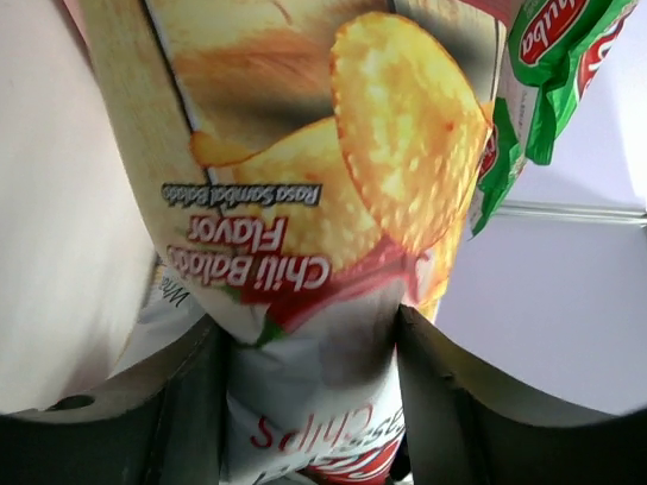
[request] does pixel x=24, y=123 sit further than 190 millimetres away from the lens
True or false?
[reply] True.
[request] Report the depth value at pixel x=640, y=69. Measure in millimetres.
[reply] 709
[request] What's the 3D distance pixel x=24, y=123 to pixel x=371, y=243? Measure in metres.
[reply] 0.339
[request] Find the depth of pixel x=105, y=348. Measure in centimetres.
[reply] 48.0
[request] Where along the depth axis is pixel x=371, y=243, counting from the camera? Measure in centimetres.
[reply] 11.2
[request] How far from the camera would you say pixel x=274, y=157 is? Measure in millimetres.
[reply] 100
